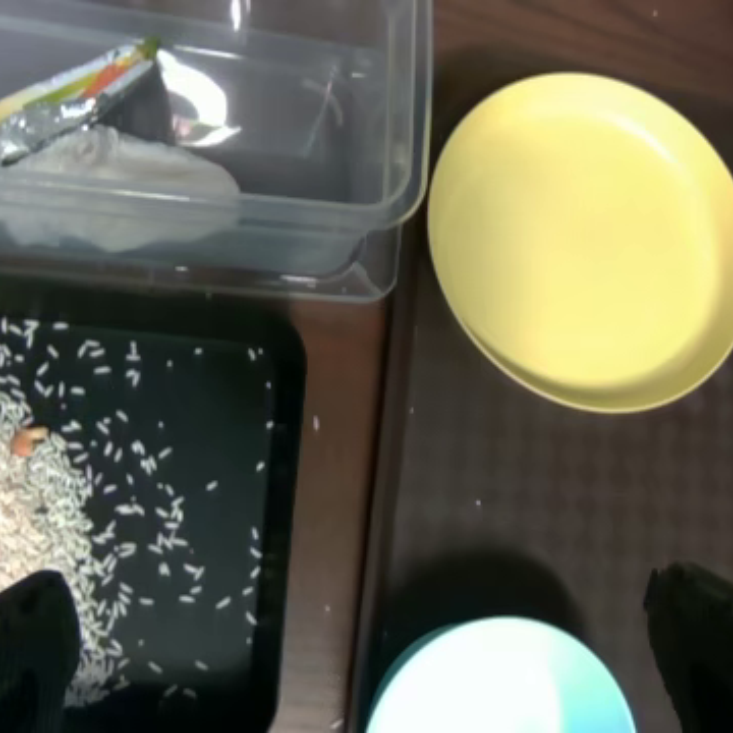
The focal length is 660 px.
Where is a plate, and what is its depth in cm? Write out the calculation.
Position in the image: (593, 247)
Endpoints: (466, 117), (717, 368)
Apparent size = √((717 − 466)² + (368 − 117)²) = 355 px
Actual size ≈ 18.6 cm
Distance = focal length × actual size ÷ apparent size = 660 × 18.6 ÷ 355 = 34.6 cm
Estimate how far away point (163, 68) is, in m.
0.337
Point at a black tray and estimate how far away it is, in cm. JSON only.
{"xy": [222, 363], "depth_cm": 31.8}
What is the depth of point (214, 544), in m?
0.303
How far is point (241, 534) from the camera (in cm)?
30.6
